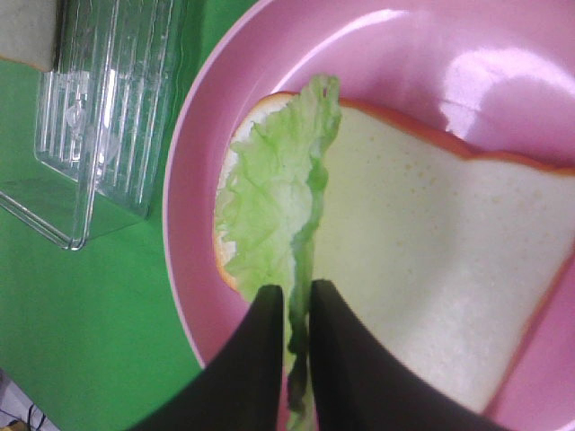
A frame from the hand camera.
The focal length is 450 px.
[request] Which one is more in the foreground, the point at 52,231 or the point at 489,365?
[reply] Going with the point at 489,365.
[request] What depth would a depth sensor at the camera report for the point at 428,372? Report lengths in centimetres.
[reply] The point at 428,372 sits about 15.6 centimeters away.
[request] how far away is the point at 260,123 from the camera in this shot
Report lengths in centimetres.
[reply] Its depth is about 17.7 centimeters.
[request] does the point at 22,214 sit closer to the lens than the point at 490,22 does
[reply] No
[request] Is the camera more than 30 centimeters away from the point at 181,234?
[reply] No
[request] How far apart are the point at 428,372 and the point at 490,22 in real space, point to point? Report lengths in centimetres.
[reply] approx 11.8 centimeters
